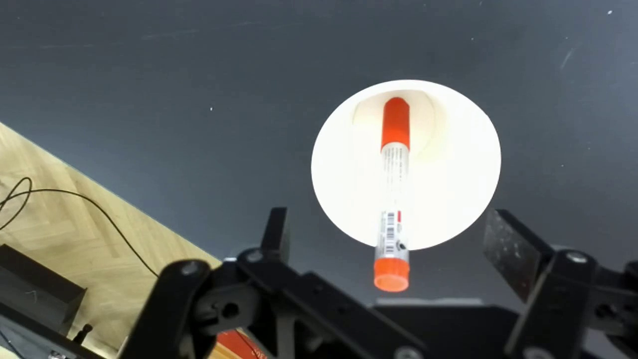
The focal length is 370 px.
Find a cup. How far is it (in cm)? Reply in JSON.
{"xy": [448, 189], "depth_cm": 20.8}
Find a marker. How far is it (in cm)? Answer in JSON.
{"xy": [391, 235], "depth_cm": 18.2}
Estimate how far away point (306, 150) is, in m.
0.30
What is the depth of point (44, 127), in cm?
32.6
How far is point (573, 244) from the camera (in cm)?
29.6
